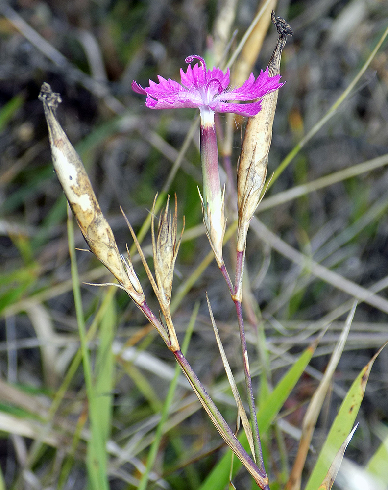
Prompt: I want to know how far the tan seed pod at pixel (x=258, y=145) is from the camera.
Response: about 3.2 in

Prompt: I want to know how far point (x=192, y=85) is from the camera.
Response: about 3.0 in

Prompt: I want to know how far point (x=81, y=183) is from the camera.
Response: about 2.9 in

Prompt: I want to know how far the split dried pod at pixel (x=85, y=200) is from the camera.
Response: about 3.0 in

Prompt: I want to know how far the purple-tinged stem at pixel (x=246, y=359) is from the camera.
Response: about 2.9 in

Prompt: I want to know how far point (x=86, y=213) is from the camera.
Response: about 3.0 in

